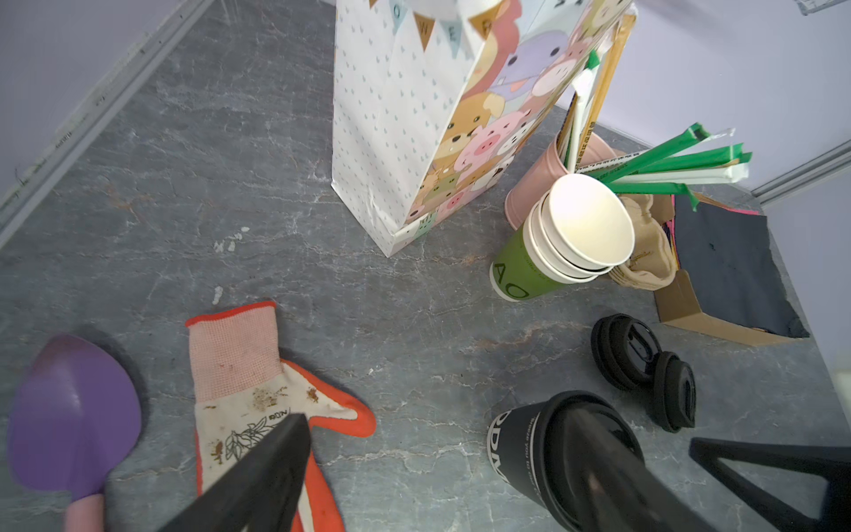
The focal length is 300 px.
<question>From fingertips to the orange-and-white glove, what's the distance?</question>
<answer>roughly 21.8 cm</answer>
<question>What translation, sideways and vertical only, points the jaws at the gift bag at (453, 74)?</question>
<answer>1.3 cm right / 9.9 cm up</answer>
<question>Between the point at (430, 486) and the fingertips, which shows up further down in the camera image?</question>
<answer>the point at (430, 486)</answer>
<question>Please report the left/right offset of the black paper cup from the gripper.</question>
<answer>7.4 cm right</answer>
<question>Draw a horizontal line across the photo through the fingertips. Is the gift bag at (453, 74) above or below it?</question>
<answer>above</answer>
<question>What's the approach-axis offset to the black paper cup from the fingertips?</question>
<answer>roughly 8.5 cm</answer>
